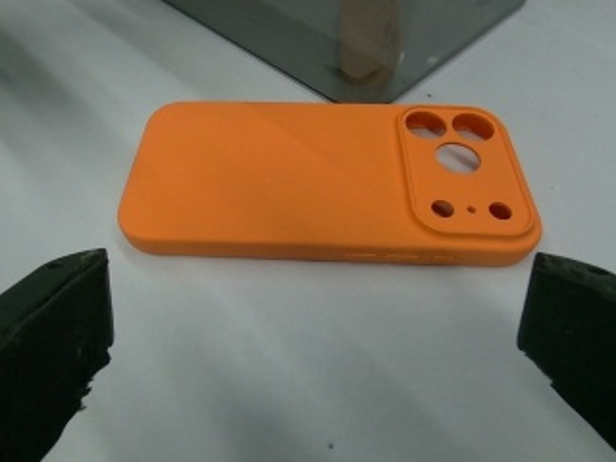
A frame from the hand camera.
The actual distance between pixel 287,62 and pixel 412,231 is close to 0.120 metres.
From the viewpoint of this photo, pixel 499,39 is 0.236 metres away.
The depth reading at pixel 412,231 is 0.147 metres.
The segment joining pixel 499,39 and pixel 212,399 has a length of 0.233 metres.
